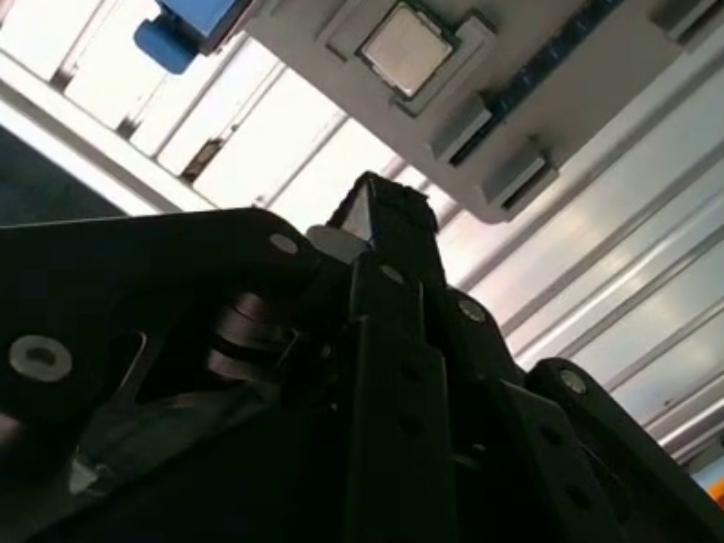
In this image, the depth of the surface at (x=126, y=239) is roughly 103 mm.
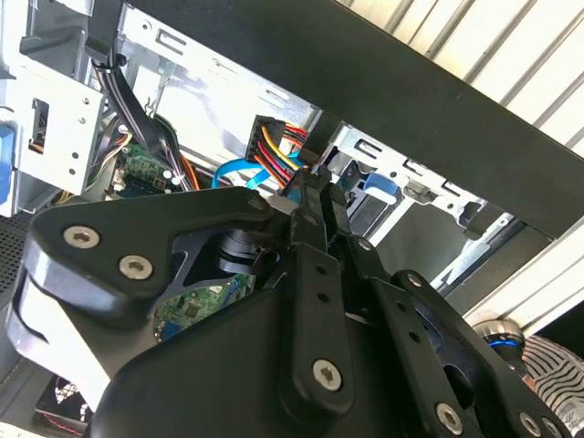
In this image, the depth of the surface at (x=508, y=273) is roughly 187 mm.
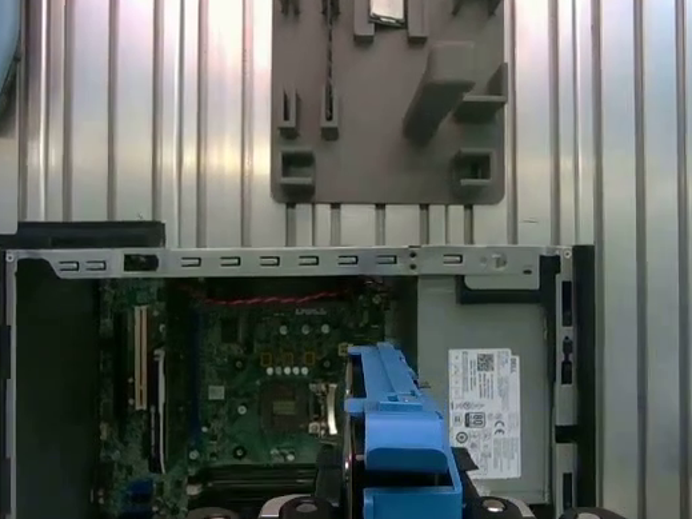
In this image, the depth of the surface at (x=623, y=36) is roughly 482 mm.
